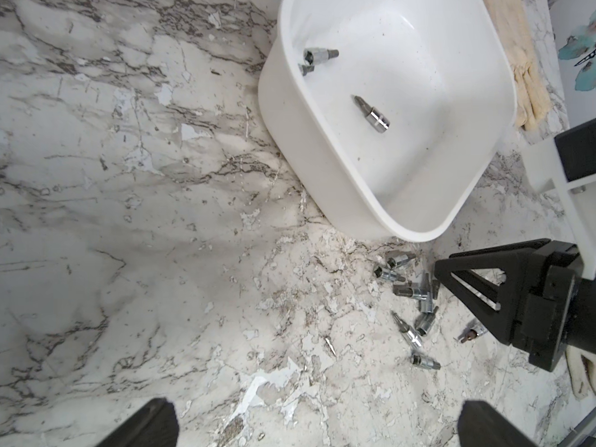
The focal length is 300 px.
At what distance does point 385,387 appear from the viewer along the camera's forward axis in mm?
231

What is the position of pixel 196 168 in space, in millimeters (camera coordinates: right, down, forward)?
(-61, -30, 190)

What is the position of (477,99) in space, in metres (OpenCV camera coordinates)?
(0.187, -0.120, 0.311)

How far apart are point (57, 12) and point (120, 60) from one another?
0.032 meters

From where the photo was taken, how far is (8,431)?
5.12 inches

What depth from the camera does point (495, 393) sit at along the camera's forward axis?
300 millimetres

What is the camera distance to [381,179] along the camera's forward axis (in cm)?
26.4

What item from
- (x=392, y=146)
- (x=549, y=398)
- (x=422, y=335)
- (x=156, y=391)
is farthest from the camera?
(x=549, y=398)

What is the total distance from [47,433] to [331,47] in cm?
29.3

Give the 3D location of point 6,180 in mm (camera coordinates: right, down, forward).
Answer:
(-132, -18, 147)

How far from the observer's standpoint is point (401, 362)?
24.4 centimetres

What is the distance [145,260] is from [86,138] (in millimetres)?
65

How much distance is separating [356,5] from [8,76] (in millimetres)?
254

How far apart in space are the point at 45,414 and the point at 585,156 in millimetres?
307

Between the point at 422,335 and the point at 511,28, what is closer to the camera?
the point at 422,335

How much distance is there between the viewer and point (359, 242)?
24.3 centimetres

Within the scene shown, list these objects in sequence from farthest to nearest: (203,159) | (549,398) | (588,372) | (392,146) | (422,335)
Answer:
(588,372)
(549,398)
(392,146)
(422,335)
(203,159)

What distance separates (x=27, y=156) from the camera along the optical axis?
0.152m

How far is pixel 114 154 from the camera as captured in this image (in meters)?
0.170

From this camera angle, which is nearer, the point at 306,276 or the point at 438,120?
the point at 306,276

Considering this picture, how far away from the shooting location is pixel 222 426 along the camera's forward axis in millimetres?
169

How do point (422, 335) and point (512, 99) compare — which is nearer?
point (422, 335)

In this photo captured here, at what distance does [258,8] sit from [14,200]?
0.192 metres
